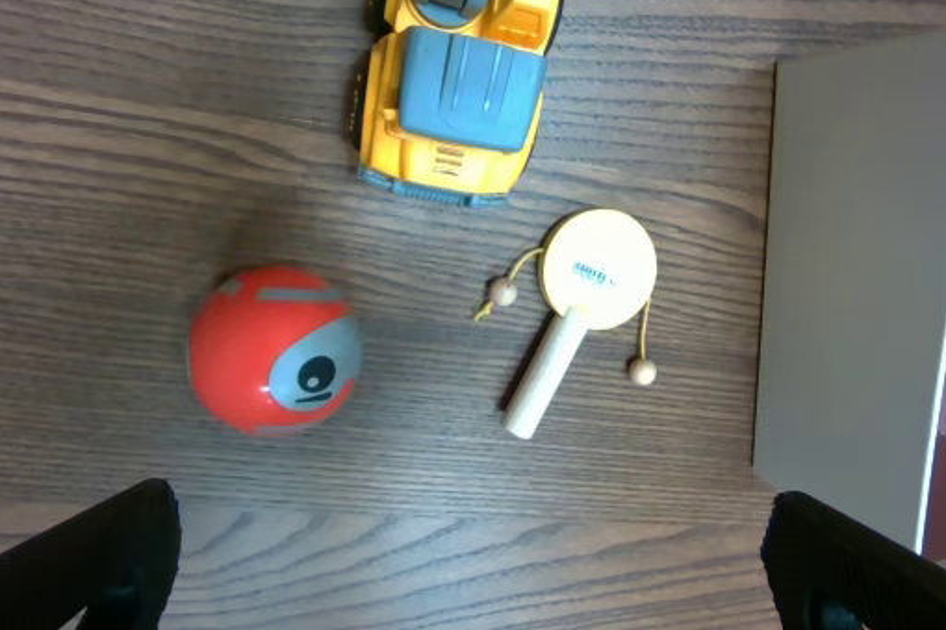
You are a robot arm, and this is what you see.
Could you figure out which of the red ball and the pale yellow disc toy is farther away? The pale yellow disc toy.
gripper aperture needed for the red ball? Roughly is fine. 5 cm.
I'm wondering how far the pale yellow disc toy at [598, 265] is from the red ball at [273, 340]. Roughly is fine. 13 cm.
